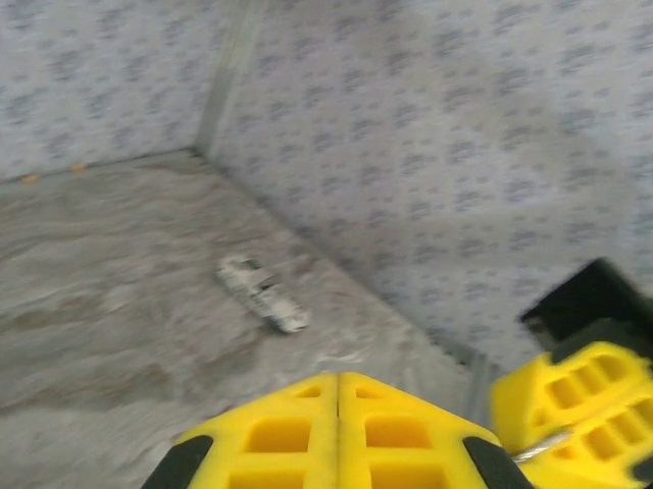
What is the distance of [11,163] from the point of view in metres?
0.57

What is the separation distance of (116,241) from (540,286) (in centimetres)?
69.2

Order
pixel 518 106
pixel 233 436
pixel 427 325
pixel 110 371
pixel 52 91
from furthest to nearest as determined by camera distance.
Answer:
pixel 427 325, pixel 518 106, pixel 52 91, pixel 110 371, pixel 233 436

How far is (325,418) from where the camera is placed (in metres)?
0.07

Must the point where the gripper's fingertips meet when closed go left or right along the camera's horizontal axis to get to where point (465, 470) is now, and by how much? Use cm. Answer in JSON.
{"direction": "right", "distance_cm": 1.7}

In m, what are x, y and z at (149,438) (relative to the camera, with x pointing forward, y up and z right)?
(0.402, -0.196, -0.184)

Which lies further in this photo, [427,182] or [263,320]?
[427,182]

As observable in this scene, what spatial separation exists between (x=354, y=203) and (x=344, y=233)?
0.234 feet

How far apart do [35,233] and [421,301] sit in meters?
0.65

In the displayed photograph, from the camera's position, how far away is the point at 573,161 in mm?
614

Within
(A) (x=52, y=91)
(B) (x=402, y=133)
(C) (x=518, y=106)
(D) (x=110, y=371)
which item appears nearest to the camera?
(D) (x=110, y=371)

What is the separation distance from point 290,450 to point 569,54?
68.8 cm

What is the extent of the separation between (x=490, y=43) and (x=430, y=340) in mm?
507

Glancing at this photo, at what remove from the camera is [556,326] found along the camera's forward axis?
0.21 metres

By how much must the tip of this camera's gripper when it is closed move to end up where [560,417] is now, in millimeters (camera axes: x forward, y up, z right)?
(51, -28, 82)

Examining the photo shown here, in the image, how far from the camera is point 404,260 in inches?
31.29

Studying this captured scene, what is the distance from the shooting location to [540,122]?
2.024ft

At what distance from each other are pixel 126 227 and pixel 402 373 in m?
0.49

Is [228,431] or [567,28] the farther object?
[567,28]

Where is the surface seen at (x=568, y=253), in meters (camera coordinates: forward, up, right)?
(0.660, -0.013, 0.394)

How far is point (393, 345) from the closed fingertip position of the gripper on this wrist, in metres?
0.61

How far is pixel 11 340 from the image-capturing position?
412 millimetres

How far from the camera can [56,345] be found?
42.8 cm

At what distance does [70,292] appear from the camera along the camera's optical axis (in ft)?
1.58

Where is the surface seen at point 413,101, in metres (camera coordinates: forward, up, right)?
(0.689, 0.249, 0.142)

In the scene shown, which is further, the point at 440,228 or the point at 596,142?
the point at 440,228

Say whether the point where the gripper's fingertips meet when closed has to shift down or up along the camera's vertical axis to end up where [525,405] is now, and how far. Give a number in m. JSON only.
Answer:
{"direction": "down", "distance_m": 0.025}
